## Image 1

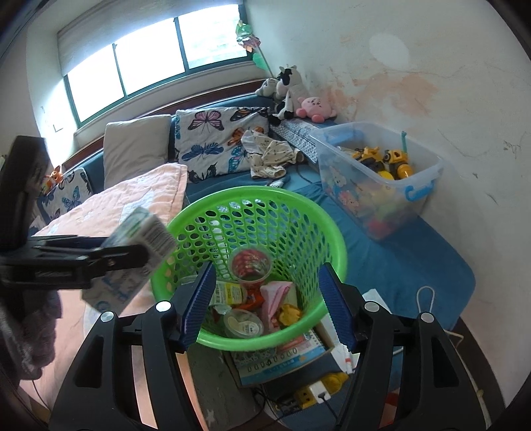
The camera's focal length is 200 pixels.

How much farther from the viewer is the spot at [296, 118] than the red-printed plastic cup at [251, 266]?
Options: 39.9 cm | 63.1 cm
63.1 cm
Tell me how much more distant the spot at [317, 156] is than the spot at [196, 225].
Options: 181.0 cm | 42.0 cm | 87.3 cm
42.0 cm
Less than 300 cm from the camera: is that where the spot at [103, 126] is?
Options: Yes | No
Yes
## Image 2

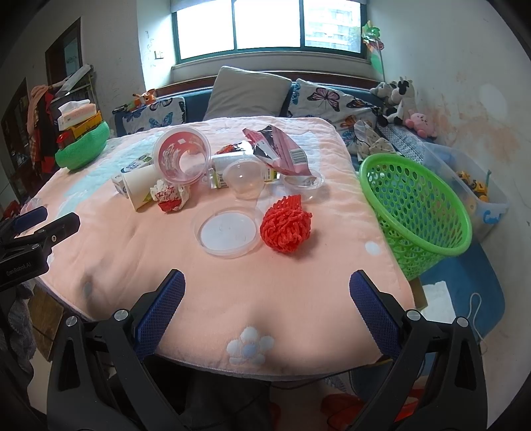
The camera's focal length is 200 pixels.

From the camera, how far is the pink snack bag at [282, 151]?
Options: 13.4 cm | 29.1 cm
29.1 cm
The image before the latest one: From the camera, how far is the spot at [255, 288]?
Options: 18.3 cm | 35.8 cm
35.8 cm
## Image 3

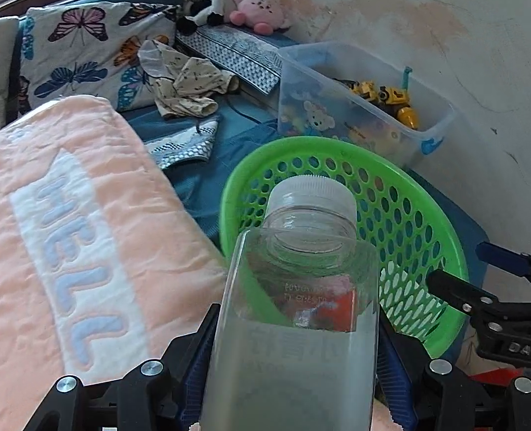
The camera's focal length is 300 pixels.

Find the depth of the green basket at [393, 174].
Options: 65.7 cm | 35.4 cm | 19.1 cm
35.4 cm
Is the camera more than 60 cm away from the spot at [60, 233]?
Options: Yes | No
No
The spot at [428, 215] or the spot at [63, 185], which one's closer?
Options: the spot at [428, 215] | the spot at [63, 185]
the spot at [63, 185]
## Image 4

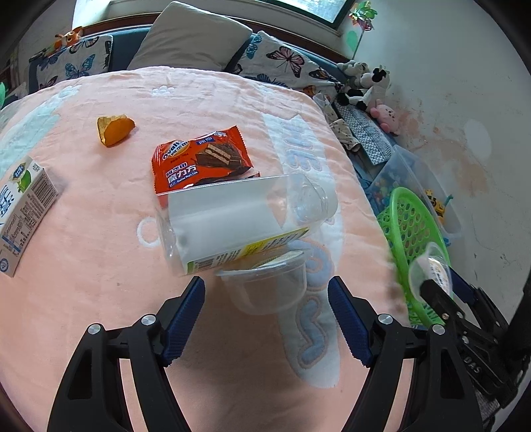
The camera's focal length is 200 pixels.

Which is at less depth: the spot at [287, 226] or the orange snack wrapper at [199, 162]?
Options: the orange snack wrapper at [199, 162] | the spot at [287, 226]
the orange snack wrapper at [199, 162]
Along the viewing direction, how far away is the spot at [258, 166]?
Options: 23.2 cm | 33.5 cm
23.2 cm
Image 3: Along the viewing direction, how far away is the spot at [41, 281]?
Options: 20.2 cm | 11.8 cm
20.2 cm
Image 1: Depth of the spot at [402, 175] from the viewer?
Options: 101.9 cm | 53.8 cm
53.8 cm
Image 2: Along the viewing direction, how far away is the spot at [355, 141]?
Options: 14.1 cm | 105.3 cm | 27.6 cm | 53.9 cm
105.3 cm
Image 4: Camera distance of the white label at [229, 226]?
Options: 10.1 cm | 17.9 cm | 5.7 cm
17.9 cm
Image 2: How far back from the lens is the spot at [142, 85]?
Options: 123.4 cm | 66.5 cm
123.4 cm
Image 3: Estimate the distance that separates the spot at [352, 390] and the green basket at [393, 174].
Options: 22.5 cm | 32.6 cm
32.6 cm
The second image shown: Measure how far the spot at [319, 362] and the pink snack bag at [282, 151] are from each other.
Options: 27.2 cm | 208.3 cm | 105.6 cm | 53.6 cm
27.2 cm
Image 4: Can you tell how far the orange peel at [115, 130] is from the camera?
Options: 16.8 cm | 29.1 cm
16.8 cm
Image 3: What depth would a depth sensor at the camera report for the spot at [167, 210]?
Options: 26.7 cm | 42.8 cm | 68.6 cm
26.7 cm
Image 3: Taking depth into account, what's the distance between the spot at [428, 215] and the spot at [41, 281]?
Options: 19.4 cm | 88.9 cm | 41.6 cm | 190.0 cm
41.6 cm
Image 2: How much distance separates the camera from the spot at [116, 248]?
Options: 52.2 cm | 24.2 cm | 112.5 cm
24.2 cm
